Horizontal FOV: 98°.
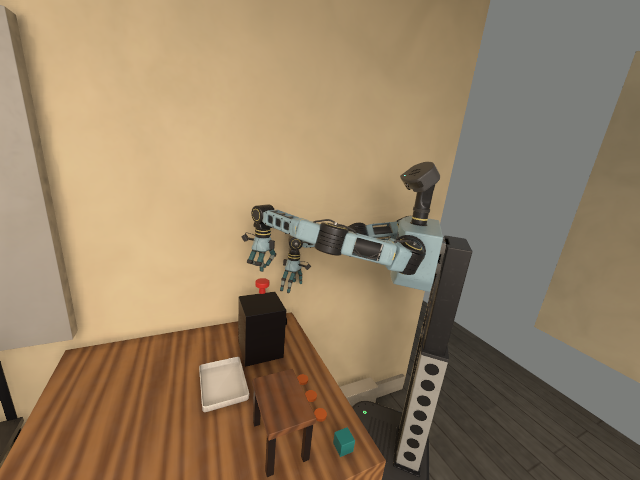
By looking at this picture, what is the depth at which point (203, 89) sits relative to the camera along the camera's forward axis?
40.86 inches

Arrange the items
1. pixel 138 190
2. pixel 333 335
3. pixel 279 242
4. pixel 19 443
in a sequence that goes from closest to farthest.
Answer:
1. pixel 19 443
2. pixel 138 190
3. pixel 279 242
4. pixel 333 335

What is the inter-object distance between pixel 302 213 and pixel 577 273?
3.036 metres

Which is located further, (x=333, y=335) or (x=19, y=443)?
(x=333, y=335)

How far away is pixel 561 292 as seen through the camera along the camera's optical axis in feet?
9.563

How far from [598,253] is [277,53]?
129.62 inches

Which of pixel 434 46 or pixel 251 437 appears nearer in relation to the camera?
pixel 251 437

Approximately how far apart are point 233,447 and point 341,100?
136.1cm

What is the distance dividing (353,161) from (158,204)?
2.906ft

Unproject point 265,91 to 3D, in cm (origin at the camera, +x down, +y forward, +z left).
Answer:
(-59.7, 112.8, 21.9)

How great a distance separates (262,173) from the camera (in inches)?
48.15

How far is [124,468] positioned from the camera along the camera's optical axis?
738 mm

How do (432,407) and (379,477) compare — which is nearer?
(379,477)

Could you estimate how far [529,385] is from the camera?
2290 millimetres

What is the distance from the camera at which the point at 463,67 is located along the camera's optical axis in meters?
1.495

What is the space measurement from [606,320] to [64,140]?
13.231 ft

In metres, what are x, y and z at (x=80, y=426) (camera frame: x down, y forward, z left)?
(0.553, 0.832, 0.710)

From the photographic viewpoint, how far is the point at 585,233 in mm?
2716

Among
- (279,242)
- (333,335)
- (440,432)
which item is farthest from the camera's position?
(440,432)

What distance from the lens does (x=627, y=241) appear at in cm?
246.0

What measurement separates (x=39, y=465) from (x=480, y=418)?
7.555 feet

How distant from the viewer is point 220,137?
1111 mm

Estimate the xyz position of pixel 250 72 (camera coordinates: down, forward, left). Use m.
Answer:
(-0.647, 1.085, 0.269)
